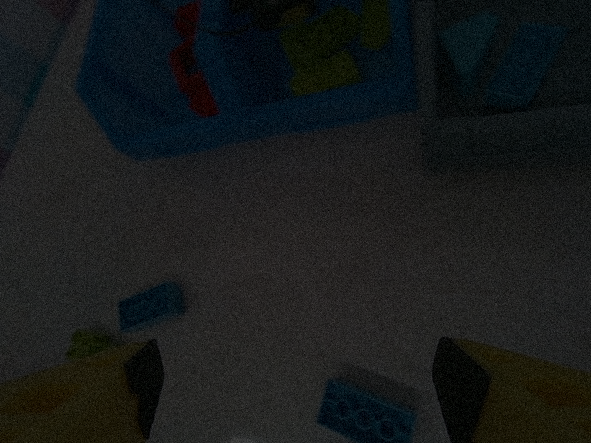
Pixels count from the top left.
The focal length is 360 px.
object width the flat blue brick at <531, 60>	34 millimeters
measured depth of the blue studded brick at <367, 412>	250 millimeters
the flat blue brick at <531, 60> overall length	68 millimeters
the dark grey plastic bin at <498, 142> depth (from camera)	236 millimeters
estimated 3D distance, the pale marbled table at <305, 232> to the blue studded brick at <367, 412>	152 millimeters
